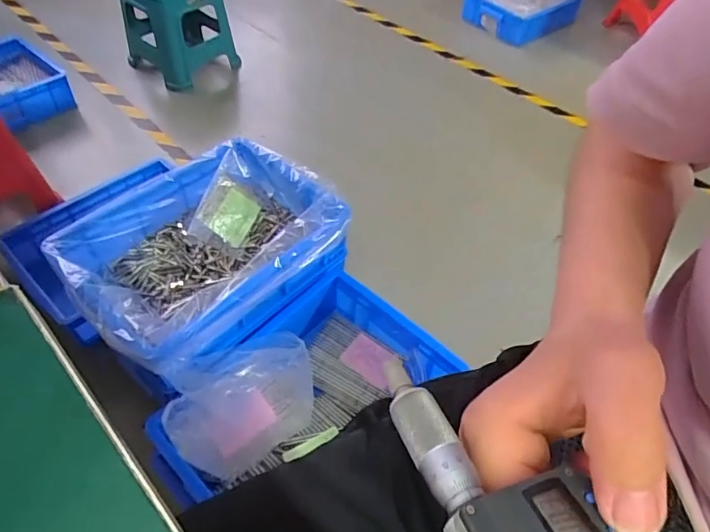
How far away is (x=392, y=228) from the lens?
1.85m

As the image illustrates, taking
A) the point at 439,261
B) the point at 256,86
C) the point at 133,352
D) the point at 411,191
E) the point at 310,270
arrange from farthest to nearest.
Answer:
the point at 439,261
the point at 411,191
the point at 256,86
the point at 310,270
the point at 133,352

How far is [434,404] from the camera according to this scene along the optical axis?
7.26 inches

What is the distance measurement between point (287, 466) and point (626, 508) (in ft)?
1.06

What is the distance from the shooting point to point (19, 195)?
1085mm

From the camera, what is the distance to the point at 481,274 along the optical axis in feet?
6.84

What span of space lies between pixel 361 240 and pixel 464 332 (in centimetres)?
66.4

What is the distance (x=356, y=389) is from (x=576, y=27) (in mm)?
1625

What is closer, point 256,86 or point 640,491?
point 640,491

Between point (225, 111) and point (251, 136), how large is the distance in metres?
0.14

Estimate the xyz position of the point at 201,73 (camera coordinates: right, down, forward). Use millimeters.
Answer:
(-456, -573, 1466)

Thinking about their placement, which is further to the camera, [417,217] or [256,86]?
[417,217]

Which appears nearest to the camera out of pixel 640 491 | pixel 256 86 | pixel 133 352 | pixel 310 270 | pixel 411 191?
pixel 640 491

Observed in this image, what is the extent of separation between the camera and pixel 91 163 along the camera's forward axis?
1.42m

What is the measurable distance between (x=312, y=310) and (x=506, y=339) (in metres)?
1.42

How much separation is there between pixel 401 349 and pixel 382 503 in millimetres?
508

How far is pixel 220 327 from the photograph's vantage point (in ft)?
2.35

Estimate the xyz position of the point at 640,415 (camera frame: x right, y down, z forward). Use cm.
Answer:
(8.5, 4.5, 14.7)

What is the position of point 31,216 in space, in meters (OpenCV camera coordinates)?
(-0.727, -0.112, 1.111)

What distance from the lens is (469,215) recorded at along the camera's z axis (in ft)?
6.19

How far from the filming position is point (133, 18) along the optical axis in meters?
1.33

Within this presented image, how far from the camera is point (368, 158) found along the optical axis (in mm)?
1662

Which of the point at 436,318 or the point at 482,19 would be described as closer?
the point at 482,19
